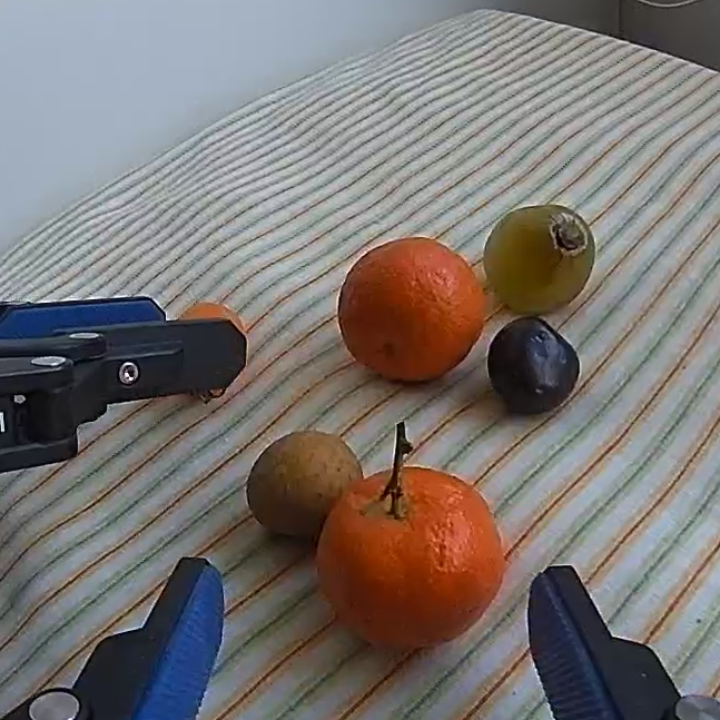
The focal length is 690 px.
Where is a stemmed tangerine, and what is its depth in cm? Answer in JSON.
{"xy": [411, 555], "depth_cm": 12.3}
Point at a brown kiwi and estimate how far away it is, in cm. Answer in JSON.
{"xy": [303, 483], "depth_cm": 15.1}
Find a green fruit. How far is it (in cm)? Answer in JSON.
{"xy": [539, 242], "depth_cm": 18.5}
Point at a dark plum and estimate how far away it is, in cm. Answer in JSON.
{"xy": [533, 366], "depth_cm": 16.8}
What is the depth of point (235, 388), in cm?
19.9
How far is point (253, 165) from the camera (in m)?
0.29
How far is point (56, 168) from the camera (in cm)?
29.5
